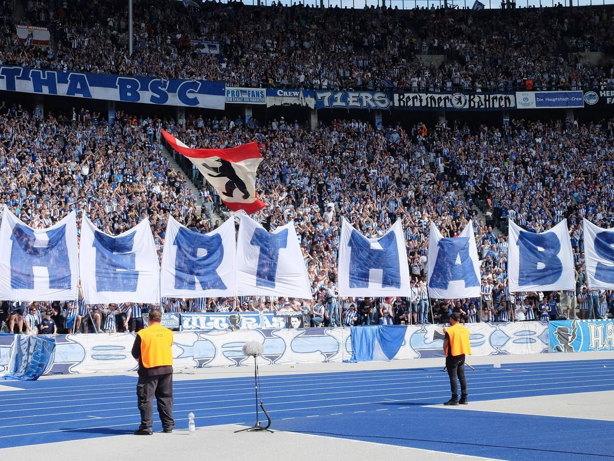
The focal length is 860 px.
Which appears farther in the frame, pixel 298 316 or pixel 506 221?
pixel 506 221

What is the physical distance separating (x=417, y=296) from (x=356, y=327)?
3936 millimetres

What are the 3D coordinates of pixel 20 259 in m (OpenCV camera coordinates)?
(-6.50, 0.66, 19.60)

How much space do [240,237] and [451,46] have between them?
3186cm

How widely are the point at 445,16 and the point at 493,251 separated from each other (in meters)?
26.8

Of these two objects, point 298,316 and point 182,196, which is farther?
point 182,196

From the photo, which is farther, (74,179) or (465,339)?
(74,179)

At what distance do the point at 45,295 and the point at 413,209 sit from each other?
18277mm

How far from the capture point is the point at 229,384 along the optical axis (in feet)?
58.4

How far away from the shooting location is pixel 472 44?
5099cm

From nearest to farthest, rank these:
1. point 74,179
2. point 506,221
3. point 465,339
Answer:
point 465,339
point 74,179
point 506,221

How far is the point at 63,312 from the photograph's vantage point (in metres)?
23.2

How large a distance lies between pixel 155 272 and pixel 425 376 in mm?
7076

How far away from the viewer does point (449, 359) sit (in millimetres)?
14170

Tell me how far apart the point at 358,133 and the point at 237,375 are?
24.6m

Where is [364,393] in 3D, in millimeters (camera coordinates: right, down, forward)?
(1084, 3059, 16195)

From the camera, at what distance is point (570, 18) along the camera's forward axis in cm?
5372

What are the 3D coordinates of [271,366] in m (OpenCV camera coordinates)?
(-0.93, 3.56, 22.54)

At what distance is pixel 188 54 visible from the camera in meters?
44.4

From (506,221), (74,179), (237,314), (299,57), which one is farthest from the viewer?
(299,57)

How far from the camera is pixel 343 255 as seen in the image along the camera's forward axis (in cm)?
2343

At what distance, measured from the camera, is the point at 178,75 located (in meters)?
41.8

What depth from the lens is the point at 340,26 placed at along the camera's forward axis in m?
50.9
